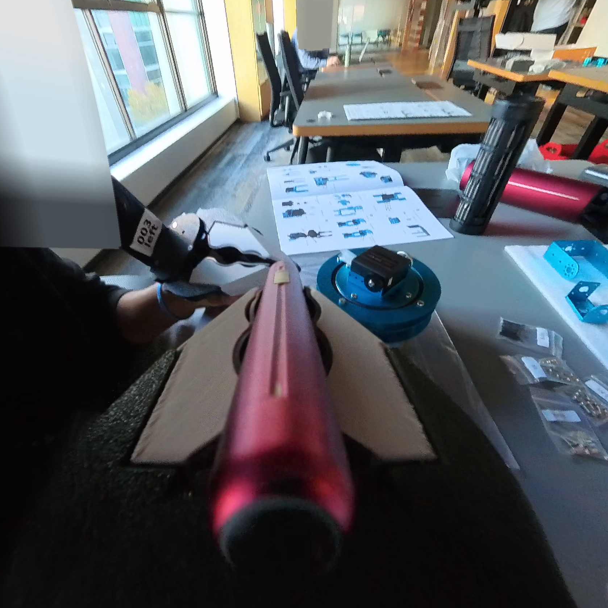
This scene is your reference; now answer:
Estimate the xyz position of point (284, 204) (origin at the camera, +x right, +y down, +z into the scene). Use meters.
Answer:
(-0.042, -0.199, 0.602)

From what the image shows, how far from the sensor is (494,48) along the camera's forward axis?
3.261 metres

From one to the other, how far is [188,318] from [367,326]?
0.242m

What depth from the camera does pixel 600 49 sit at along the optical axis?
16.147ft

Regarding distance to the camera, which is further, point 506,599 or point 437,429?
point 437,429

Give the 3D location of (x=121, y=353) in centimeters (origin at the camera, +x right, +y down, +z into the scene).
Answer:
(-27.3, 7.5, 41.3)

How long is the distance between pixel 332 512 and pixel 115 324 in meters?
0.440

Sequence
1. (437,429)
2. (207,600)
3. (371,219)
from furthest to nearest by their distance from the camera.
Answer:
(371,219) → (437,429) → (207,600)

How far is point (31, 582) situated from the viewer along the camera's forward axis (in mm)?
41

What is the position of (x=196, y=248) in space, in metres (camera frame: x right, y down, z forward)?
(-0.102, -0.051, 0.271)

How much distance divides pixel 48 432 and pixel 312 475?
442 mm

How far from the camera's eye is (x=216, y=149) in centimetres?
359.3

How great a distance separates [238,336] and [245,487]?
5.4cm

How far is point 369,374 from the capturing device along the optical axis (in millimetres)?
85

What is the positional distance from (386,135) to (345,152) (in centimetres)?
42.7

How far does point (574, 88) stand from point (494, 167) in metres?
2.017

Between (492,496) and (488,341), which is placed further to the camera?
(488,341)

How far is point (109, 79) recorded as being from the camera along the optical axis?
7.269 ft

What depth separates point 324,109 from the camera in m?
1.281

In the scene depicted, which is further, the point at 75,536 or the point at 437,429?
the point at 437,429

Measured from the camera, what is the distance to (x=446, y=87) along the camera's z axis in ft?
5.197

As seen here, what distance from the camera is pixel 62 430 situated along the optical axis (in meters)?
0.351

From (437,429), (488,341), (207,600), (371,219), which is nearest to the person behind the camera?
(207,600)
